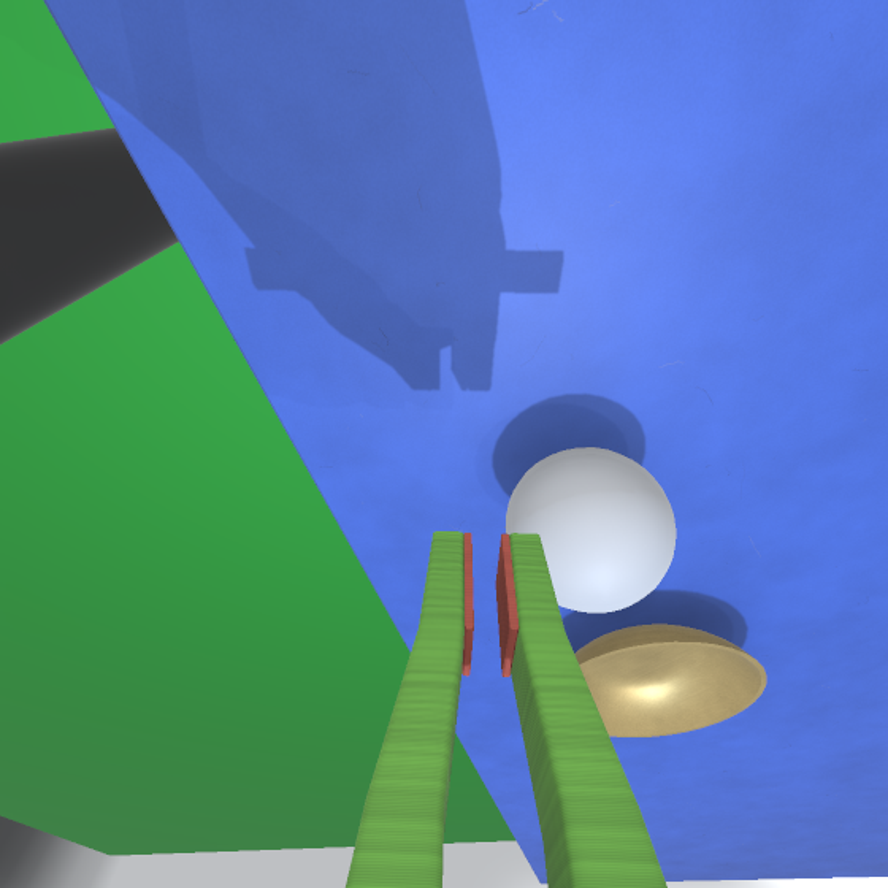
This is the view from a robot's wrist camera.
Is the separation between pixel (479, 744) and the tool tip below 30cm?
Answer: no
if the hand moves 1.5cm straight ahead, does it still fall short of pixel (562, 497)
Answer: yes
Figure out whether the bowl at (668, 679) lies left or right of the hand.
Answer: right
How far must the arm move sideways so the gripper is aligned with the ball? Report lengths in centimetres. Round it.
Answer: right by 4cm
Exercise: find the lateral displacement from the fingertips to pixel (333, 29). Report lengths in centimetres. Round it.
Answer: left by 4cm
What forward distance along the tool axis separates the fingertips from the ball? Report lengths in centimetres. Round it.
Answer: 2cm
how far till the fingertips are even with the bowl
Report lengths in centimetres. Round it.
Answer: 8cm
